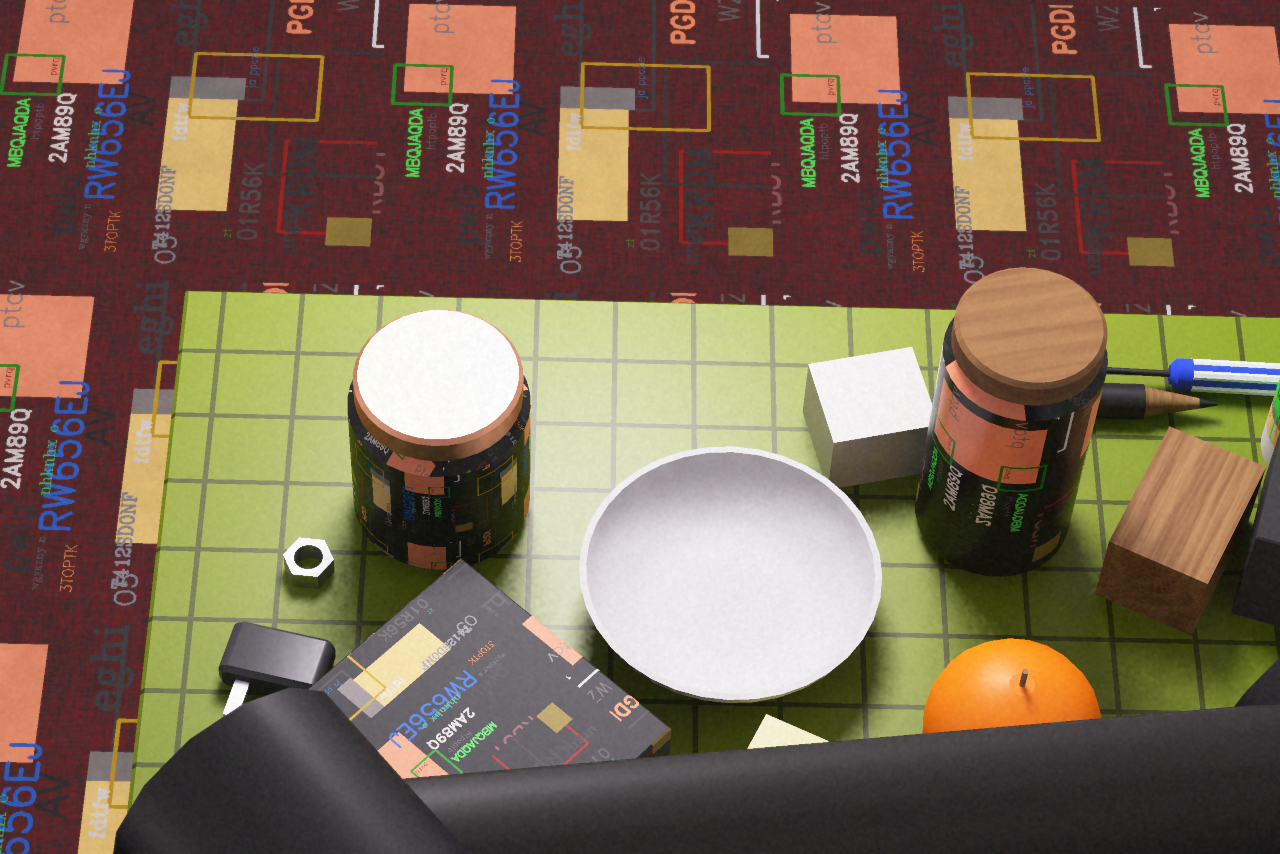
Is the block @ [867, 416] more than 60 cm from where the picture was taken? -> Yes
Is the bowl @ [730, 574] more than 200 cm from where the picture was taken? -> No
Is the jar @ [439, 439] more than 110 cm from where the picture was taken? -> Yes
